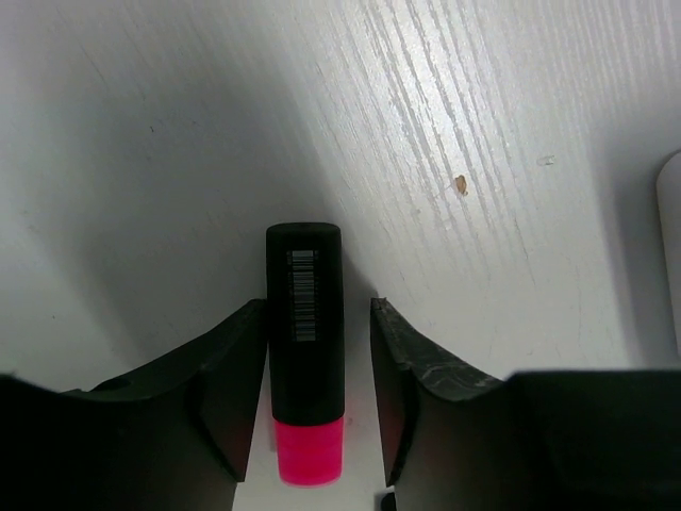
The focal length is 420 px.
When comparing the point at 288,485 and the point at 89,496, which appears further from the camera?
the point at 288,485

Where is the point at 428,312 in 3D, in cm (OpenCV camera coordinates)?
(3.5, 1.9, 15.4)

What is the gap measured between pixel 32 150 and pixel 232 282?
7.1 cm

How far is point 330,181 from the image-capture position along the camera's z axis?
132mm

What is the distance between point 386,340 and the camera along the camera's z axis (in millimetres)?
103

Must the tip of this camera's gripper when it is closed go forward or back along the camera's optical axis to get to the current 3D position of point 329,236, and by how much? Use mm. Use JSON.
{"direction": "back", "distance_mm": 18}

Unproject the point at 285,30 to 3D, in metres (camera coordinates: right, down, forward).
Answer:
(-0.013, -0.063, 0.115)

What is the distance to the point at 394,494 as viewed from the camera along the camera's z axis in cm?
7.5

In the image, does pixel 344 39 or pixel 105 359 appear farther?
pixel 105 359

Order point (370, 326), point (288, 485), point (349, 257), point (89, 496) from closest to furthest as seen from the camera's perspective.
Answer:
point (89, 496), point (370, 326), point (349, 257), point (288, 485)

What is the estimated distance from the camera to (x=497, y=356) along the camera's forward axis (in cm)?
16.4

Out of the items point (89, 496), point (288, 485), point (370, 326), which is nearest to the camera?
point (89, 496)

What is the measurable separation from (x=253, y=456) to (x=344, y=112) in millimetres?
98

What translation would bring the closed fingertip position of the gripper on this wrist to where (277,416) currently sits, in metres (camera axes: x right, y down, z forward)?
(-0.015, 0.041, 0.005)

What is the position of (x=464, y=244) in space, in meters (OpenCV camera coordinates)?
(0.045, -0.005, 0.144)

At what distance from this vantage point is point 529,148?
0.433 feet

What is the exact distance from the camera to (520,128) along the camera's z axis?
5.09 inches

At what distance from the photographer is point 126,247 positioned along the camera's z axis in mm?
137

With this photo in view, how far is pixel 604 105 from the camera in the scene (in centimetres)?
12.8

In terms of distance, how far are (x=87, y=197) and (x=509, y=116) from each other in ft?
0.437

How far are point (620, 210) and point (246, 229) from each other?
128 millimetres

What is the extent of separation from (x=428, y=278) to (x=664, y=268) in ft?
0.292

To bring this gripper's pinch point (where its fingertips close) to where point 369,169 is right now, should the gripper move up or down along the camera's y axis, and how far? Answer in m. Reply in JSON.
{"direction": "up", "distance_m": 0.045}

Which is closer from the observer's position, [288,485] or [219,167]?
[219,167]

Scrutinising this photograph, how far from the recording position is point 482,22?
0.117 metres

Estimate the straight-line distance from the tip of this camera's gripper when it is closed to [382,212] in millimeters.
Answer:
41
